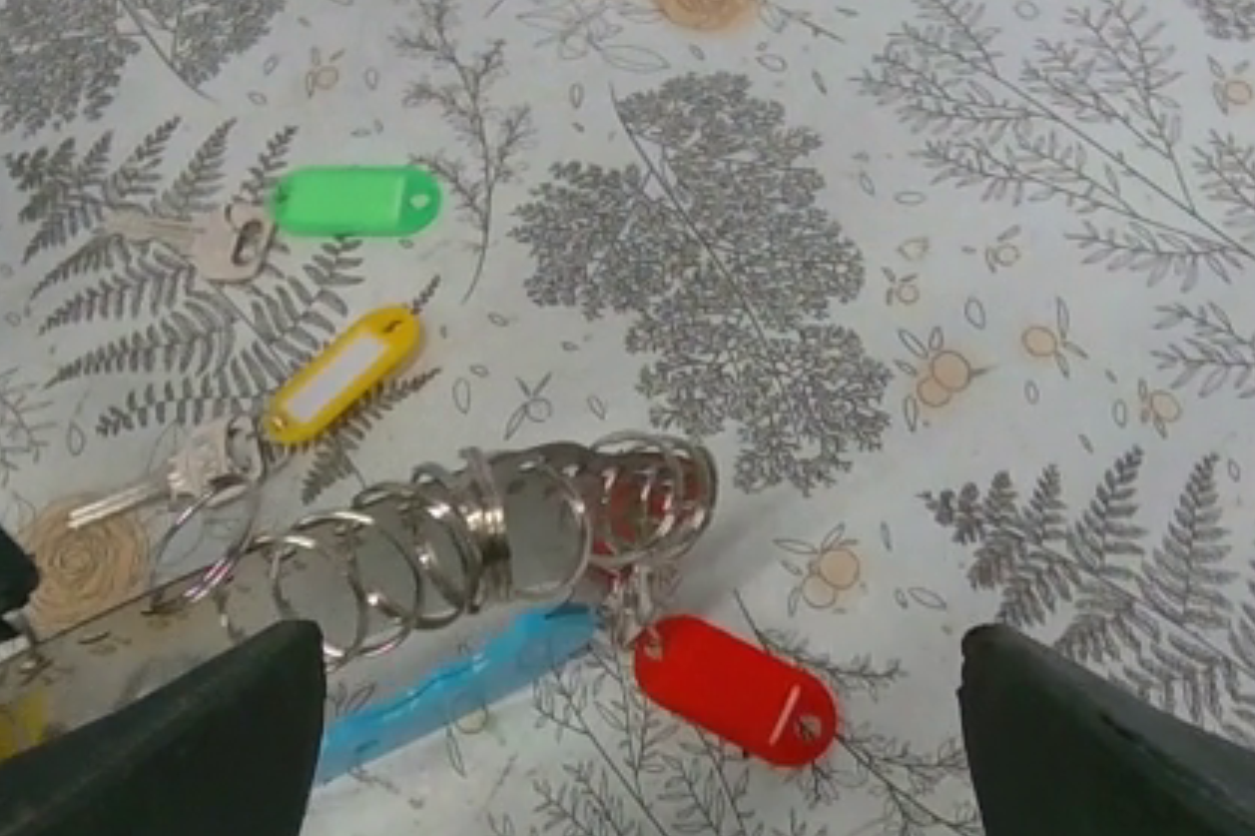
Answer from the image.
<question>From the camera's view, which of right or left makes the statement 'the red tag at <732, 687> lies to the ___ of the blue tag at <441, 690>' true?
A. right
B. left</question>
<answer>A. right</answer>
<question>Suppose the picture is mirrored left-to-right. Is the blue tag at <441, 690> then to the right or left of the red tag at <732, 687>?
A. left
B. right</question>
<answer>B. right</answer>
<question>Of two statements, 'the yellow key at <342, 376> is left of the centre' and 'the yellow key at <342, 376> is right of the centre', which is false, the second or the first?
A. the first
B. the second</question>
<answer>B. the second</answer>
